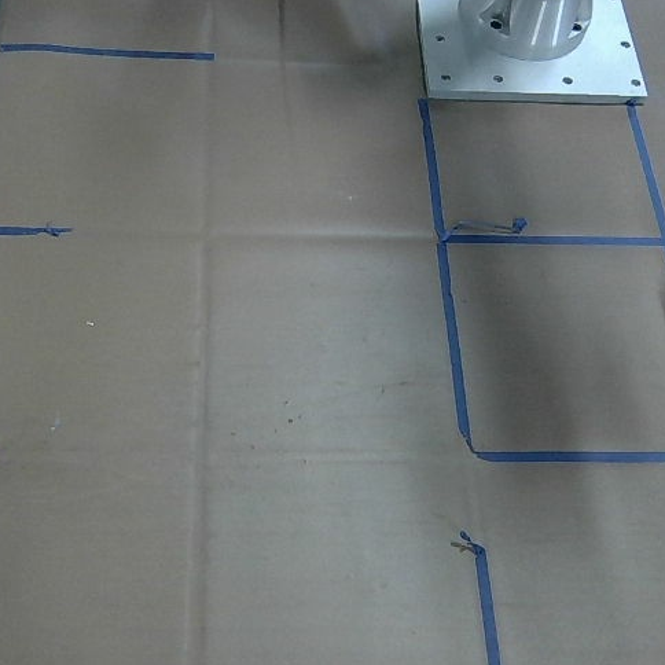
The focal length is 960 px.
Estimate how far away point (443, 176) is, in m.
1.03
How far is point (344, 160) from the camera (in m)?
1.03
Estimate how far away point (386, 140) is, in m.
1.04
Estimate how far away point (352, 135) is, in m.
1.05
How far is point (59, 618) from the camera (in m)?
0.78
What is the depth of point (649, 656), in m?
0.79
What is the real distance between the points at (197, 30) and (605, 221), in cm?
50.4
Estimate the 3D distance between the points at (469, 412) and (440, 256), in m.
0.17
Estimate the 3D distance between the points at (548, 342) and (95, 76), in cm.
56.8
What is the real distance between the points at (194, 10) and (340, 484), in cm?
59.8
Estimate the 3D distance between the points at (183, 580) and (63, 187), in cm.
42.9
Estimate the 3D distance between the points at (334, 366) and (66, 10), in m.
0.54
